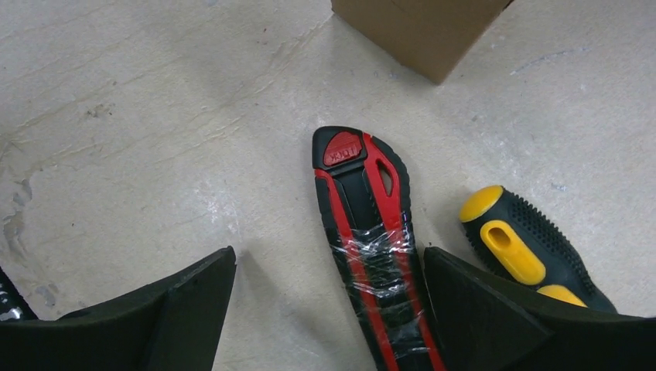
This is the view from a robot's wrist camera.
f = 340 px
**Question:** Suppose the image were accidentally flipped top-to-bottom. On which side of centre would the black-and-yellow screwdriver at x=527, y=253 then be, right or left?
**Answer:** Right.

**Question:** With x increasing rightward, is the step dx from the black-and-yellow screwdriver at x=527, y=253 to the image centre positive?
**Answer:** No.

